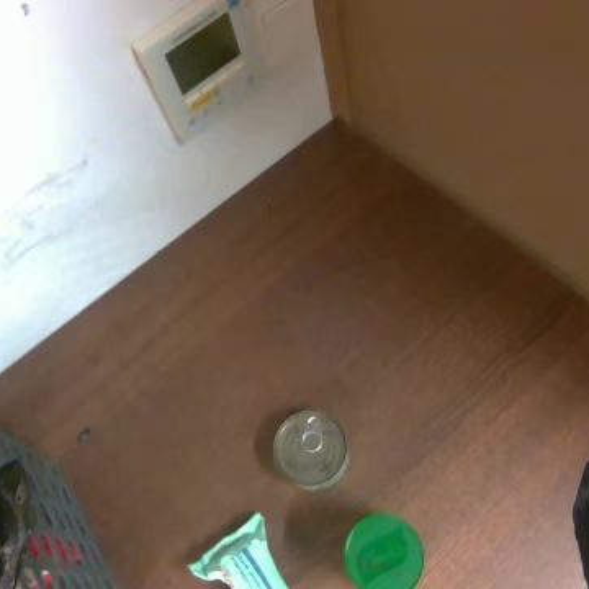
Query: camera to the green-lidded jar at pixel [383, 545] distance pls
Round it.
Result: Approx. 17 inches
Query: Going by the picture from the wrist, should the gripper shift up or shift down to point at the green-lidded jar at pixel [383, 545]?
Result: Down
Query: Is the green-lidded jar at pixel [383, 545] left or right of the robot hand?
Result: Right
